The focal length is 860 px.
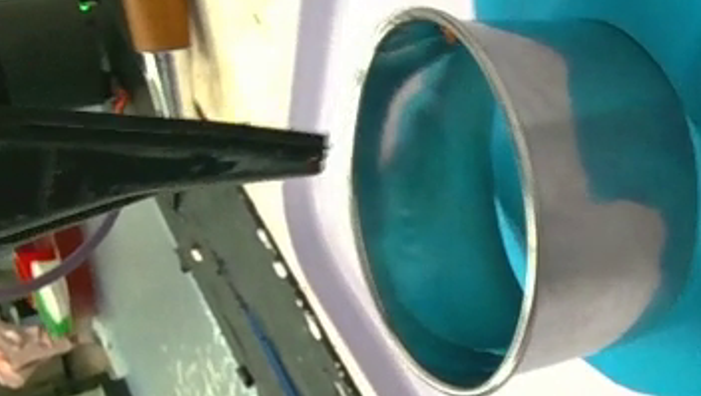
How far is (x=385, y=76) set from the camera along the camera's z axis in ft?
0.579

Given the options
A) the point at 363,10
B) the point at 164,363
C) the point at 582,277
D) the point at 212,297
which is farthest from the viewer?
the point at 164,363

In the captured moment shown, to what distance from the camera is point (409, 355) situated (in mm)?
175

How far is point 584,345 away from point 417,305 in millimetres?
49

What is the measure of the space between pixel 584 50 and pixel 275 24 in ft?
0.609

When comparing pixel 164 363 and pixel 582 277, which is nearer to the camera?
pixel 582 277

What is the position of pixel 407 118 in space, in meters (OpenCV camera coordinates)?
(0.012, -0.016, 0.185)

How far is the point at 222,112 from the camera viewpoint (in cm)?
39.7

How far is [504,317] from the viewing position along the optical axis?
0.187 m

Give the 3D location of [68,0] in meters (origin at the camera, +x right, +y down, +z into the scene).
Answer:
(-0.144, -0.101, 0.490)

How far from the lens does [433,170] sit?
191 mm

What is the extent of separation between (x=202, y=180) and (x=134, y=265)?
52.7cm

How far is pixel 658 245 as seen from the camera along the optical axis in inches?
5.58

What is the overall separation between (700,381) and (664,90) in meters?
0.058

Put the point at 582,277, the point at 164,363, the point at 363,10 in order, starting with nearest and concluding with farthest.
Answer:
1. the point at 582,277
2. the point at 363,10
3. the point at 164,363

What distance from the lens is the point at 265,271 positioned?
1.318ft

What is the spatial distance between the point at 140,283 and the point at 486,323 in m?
0.496

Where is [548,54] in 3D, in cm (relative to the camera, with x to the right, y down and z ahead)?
(3.3, -2.3, 14.3)

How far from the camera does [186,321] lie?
0.552m

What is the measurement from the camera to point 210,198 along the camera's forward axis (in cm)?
44.1

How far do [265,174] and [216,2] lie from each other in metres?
0.234

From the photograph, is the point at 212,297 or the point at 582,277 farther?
the point at 212,297
